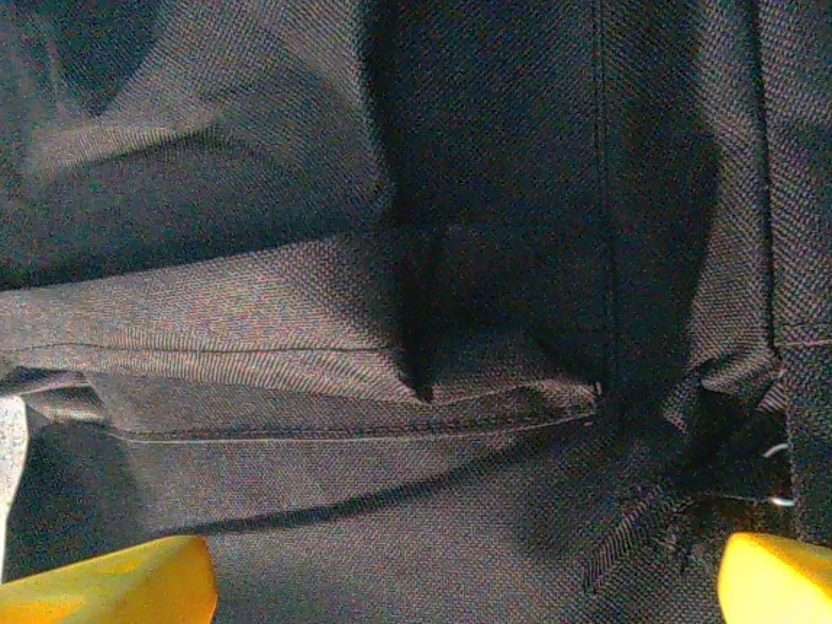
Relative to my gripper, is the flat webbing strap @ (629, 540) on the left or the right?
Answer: Right
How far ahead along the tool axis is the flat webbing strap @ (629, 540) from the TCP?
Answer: 2.8 centimeters
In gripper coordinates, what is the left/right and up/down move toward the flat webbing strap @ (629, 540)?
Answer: 3.7 centimeters right, then 2.2 centimeters down
